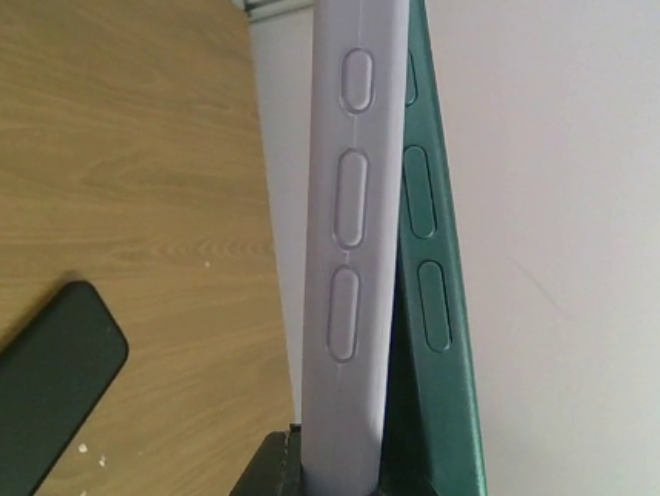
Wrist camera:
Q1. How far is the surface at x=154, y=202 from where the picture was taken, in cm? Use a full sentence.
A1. From the lens, the surface at x=154, y=202 is about 52.7 cm away.

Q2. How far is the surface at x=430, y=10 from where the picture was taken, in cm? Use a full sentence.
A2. From the lens, the surface at x=430, y=10 is about 73.5 cm away.

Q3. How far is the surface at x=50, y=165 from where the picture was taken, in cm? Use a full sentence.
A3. From the lens, the surface at x=50, y=165 is about 42.0 cm away.

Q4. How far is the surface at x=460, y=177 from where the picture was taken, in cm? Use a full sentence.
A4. From the lens, the surface at x=460, y=177 is about 72.8 cm away.

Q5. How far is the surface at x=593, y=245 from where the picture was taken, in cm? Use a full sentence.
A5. From the lens, the surface at x=593, y=245 is about 68.2 cm away.

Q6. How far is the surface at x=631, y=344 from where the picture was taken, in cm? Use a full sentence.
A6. From the lens, the surface at x=631, y=344 is about 67.1 cm away.

